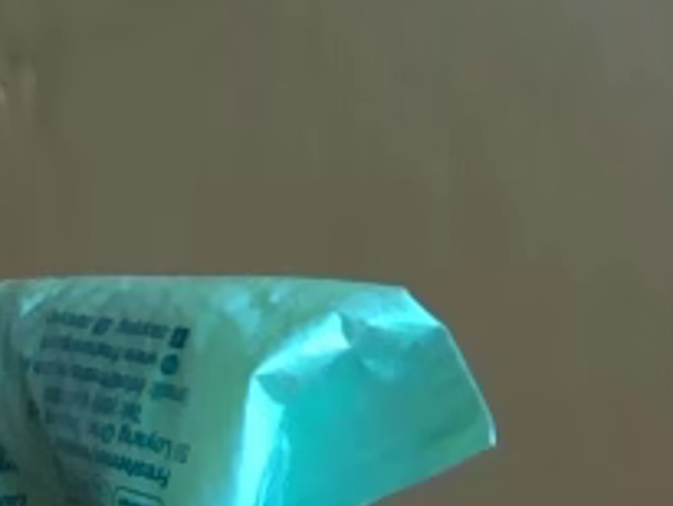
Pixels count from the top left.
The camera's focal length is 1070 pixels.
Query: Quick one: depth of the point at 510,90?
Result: around 30.3 cm
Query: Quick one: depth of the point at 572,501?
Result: around 36.1 cm
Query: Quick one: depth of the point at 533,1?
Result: around 29.4 cm
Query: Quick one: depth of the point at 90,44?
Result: around 28.2 cm
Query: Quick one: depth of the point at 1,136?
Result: around 28.9 cm
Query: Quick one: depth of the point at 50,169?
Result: around 29.5 cm
